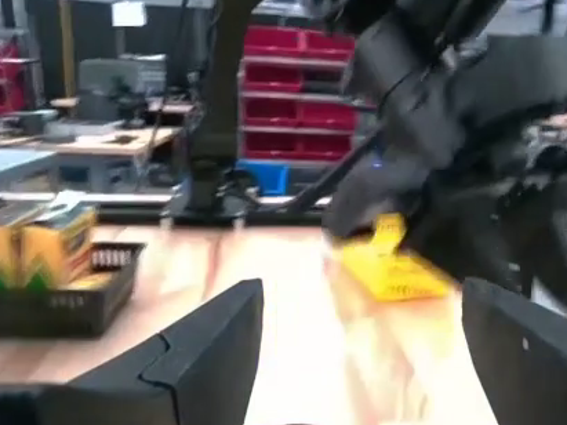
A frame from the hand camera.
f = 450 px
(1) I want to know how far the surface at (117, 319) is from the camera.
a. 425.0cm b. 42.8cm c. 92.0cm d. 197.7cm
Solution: b
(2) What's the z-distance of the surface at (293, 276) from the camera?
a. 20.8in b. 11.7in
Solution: a
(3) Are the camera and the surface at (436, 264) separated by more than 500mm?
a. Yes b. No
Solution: b
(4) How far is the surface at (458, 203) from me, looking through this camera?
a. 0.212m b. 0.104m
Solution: a
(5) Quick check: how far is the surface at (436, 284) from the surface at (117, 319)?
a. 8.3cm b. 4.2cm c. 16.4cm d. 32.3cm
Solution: d
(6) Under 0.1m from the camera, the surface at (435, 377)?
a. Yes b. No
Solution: b
